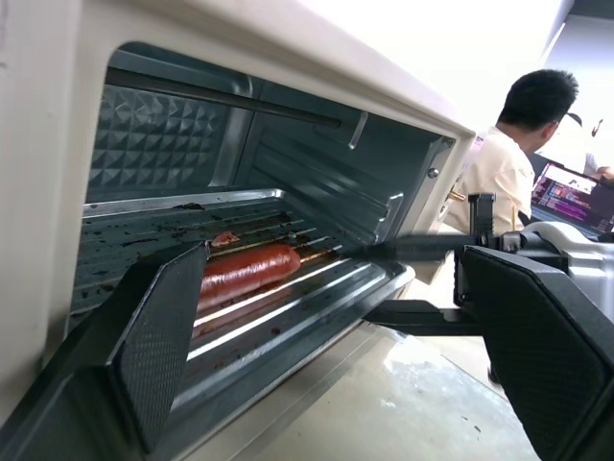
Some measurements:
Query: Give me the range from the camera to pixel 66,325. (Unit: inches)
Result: 2.9 in.
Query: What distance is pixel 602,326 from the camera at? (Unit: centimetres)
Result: 6.3 cm.
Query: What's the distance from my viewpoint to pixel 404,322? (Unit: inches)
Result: 10.0 in.
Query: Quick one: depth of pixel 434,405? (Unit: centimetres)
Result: 30.0 cm.
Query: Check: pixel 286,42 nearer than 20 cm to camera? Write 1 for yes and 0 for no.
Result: 1
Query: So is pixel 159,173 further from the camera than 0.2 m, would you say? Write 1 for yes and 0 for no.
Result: 1
